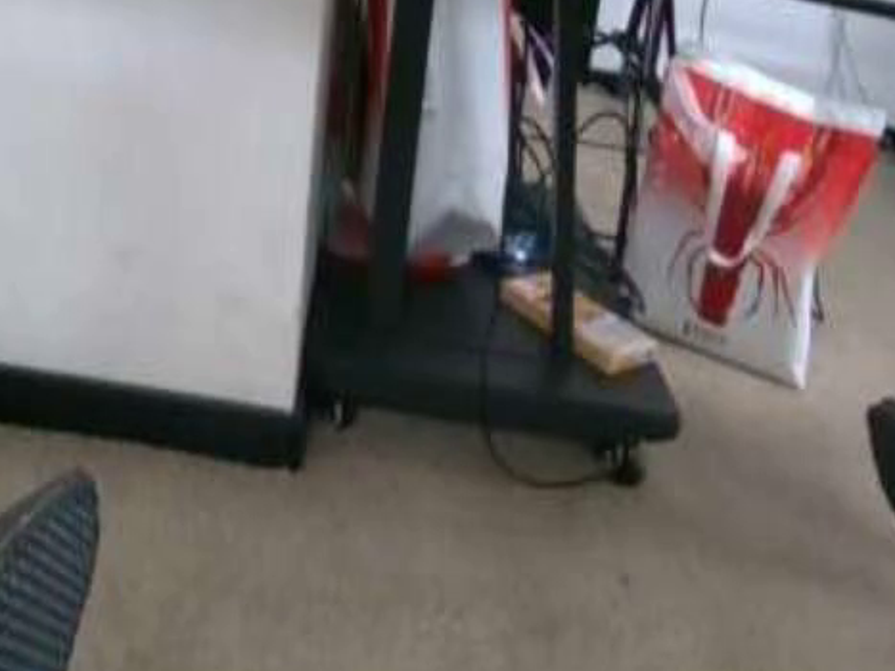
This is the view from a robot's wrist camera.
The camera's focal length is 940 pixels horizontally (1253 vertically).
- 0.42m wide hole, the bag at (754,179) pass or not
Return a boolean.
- true
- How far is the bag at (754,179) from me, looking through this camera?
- 1.25m
